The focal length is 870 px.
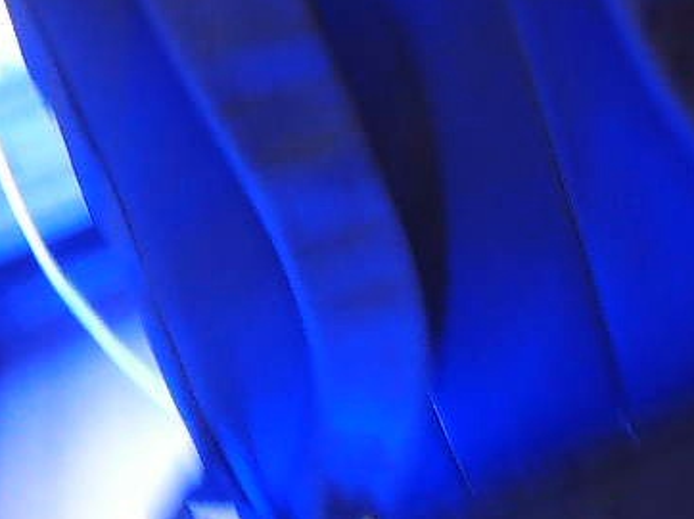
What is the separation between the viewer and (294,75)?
342mm

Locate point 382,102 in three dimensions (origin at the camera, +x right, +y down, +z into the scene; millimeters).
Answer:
(15, -68, 374)

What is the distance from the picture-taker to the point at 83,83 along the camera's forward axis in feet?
1.227

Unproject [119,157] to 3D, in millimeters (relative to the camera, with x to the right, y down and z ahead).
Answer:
(-100, -45, 385)

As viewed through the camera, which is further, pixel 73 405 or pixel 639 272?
pixel 73 405

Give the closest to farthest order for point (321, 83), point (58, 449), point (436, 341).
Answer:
point (321, 83)
point (436, 341)
point (58, 449)

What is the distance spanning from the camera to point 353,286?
1.277 feet

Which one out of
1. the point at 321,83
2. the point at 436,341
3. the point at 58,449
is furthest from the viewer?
the point at 58,449

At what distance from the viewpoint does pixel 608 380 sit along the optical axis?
47.6 cm

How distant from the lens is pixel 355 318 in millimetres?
396

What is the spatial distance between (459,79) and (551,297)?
128mm

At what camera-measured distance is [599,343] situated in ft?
1.510

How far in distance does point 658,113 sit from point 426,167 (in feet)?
0.354

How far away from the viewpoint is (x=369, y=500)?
462 millimetres

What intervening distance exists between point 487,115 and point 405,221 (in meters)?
0.061

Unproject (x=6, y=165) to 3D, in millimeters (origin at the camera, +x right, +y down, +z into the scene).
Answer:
(-212, -59, 549)

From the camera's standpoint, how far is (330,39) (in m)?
0.354

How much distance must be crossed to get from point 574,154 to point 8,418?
1048mm

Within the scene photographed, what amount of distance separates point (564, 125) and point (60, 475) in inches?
37.14

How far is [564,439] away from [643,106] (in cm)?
19.9

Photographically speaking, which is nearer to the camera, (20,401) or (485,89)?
(485,89)

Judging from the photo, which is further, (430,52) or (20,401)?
(20,401)

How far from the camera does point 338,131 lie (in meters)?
0.356
